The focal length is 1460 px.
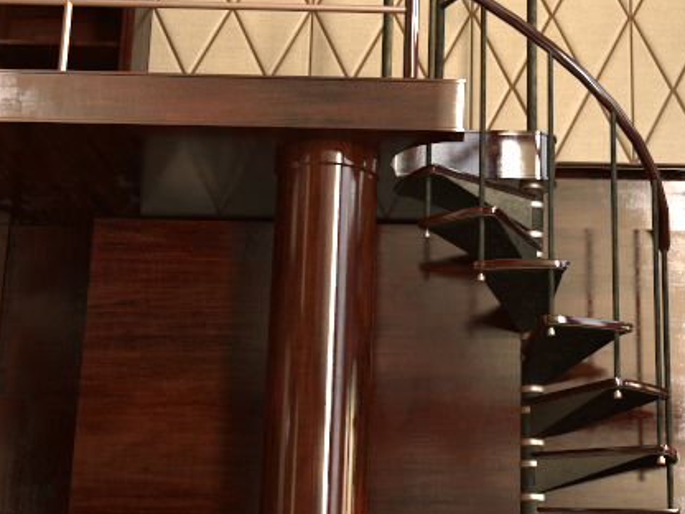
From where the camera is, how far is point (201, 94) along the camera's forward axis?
4.35 metres

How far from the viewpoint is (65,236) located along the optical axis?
17.6 feet

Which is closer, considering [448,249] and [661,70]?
[448,249]

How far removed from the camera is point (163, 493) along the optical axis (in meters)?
4.52

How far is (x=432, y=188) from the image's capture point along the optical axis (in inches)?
180

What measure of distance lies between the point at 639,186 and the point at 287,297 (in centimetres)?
171

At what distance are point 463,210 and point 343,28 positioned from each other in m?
1.44

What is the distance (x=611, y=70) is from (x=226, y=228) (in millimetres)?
1649

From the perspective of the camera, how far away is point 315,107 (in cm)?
432

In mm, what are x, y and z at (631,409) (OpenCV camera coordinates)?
(877, 463, 4381)

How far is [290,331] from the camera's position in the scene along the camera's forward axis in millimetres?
4258

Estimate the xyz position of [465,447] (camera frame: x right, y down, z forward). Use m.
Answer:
(0.38, 0.59, 4.51)

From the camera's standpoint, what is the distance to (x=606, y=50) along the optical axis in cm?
543

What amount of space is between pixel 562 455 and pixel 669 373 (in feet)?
1.45

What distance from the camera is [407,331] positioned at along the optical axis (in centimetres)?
461

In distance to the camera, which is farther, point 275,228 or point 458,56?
point 458,56

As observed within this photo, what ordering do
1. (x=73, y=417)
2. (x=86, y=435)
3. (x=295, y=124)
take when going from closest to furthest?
(x=295, y=124) → (x=86, y=435) → (x=73, y=417)

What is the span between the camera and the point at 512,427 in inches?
177

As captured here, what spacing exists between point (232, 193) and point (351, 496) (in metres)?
1.24

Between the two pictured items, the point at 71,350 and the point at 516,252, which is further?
the point at 71,350

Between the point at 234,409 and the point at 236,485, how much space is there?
0.23 meters

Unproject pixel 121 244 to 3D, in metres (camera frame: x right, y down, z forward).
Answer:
(-0.70, -0.04, 4.75)

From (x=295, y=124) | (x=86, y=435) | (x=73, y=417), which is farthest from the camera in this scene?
(x=73, y=417)
